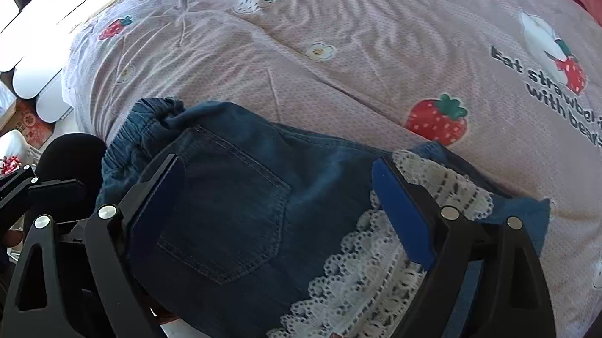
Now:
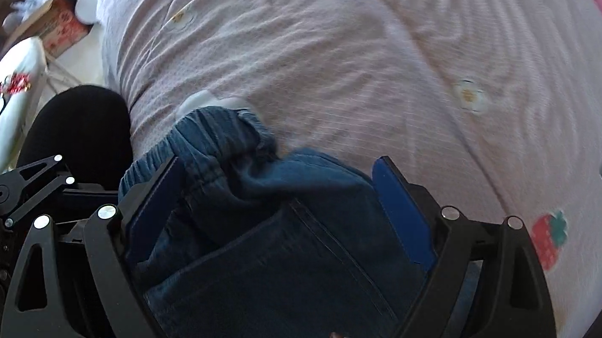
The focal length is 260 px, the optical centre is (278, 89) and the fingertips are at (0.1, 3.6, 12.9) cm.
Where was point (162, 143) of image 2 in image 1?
[125, 123]
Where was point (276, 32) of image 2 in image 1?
[184, 61]
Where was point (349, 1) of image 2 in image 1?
[226, 28]
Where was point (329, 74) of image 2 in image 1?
[217, 72]
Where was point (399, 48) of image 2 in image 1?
[261, 44]
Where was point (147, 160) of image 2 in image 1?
[114, 143]
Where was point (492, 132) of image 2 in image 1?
[343, 65]
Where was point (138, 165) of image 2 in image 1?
[108, 151]
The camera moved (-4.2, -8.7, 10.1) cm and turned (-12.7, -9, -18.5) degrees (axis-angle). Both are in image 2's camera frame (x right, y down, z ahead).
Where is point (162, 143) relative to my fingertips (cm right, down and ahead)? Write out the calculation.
Same point in image 1: (125, 123)
Lens distortion: too large to triangulate
Depth by eye ≈ 12.5 cm
Right of the camera ≈ -6.1 cm
Down from the camera ≈ 2.8 cm
Offset = (right, down, depth) - fingertips = (-6.1, 2.8, 12.5) - (0.1, 3.6, 12.9) = (-6.2, -0.8, -0.4) cm
Between the fingers? no
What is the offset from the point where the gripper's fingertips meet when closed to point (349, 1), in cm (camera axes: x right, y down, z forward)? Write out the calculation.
Same point in image 1: (226, 28)
Lens distortion: too large to triangulate
Depth by eye ≈ 22.1 cm
Right of the camera ≈ 6.5 cm
Down from the camera ≈ -8.1 cm
Offset = (right, down, depth) - fingertips = (6.5, -8.1, 22.1) - (0.1, 3.6, 12.9) = (6.4, -11.7, 9.2) cm
Between the fingers? no
